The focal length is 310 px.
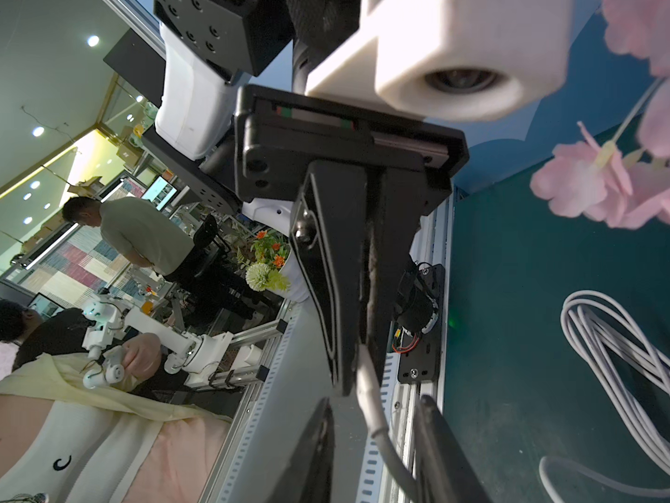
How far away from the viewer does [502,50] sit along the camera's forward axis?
5.5 cm

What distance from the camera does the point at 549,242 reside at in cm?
43.2

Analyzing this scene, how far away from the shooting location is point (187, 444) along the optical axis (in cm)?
89.7

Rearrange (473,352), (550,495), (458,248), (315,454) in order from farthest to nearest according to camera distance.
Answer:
(458,248) > (473,352) > (550,495) > (315,454)

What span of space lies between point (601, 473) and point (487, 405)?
121 millimetres

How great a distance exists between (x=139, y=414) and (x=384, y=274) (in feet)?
3.636

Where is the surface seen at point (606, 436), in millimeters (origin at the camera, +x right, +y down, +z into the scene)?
(258, 164, 277)

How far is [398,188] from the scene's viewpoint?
12.2cm

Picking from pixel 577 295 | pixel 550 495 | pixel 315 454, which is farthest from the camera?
pixel 577 295

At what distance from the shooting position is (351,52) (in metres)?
0.092

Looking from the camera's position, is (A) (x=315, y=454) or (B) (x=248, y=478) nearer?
(A) (x=315, y=454)

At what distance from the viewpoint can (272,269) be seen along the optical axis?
80.9 centimetres

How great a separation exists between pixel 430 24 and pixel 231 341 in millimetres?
1126

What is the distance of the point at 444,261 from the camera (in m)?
0.581

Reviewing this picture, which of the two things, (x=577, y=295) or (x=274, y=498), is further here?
(x=577, y=295)

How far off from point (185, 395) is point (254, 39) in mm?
1161

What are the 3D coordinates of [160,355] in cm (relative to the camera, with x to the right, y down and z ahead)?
(-52.1, 29.3, 102.8)

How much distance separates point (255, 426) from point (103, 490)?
38.4 centimetres

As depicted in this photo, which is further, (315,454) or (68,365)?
(68,365)

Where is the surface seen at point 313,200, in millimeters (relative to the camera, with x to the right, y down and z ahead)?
(-8, -20, 129)

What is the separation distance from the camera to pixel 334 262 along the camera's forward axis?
115 millimetres

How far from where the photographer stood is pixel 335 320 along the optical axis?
0.388 ft

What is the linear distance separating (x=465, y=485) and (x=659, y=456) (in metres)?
0.320
